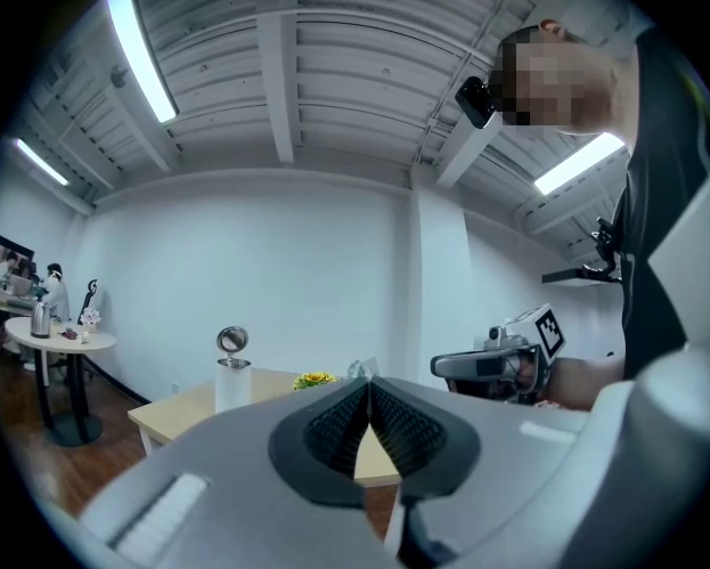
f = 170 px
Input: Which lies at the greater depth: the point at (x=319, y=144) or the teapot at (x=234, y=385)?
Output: The point at (x=319, y=144).
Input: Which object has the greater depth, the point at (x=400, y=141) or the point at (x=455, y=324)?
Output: The point at (x=400, y=141).
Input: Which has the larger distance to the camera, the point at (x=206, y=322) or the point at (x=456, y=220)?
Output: The point at (x=456, y=220).
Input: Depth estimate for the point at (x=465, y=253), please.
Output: Approximately 1.29 meters.
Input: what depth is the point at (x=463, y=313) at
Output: Approximately 1.17 meters.
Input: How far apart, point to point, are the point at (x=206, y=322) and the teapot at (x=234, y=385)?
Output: Approximately 1.08 meters.
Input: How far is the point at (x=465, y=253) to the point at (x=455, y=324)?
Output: Approximately 0.61 meters.
